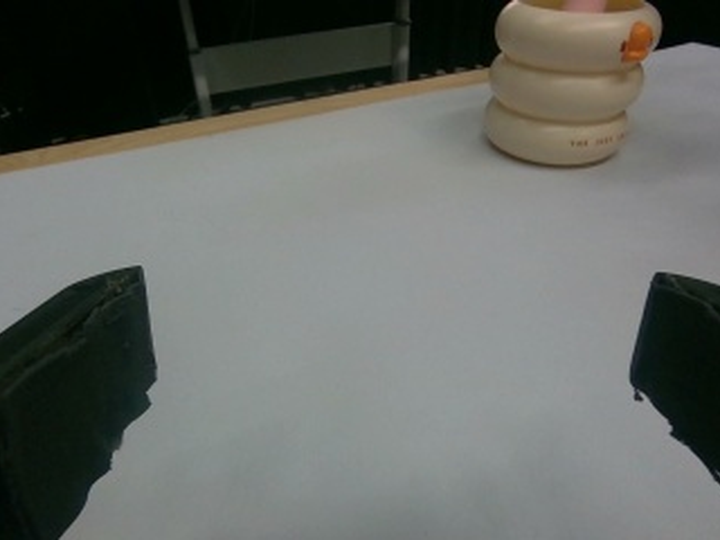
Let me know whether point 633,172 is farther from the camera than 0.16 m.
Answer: yep
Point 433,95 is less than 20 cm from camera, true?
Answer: nope
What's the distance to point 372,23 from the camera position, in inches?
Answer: about 70.3 in
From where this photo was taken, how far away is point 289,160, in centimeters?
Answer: about 36.9 cm
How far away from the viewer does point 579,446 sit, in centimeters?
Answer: about 17.9 cm
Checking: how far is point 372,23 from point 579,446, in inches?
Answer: about 73.8 in
